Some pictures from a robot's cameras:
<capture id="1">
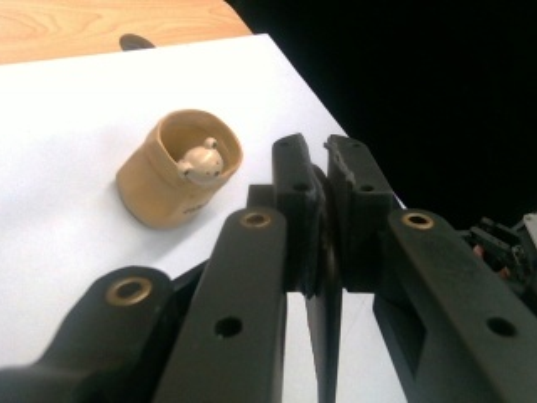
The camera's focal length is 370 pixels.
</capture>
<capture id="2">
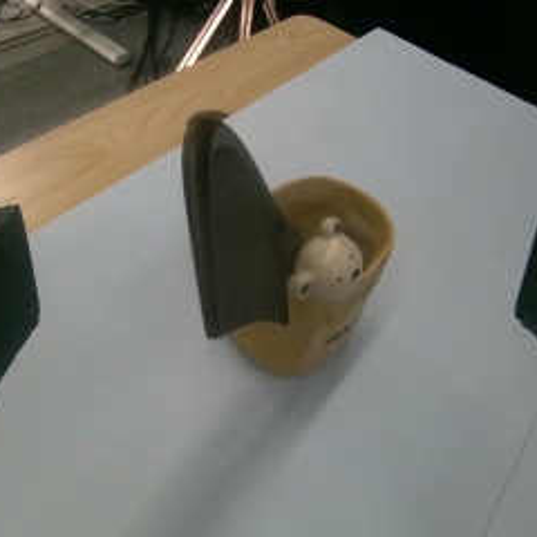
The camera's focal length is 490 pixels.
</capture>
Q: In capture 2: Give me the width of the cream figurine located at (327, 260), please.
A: approximately 2.5 centimeters
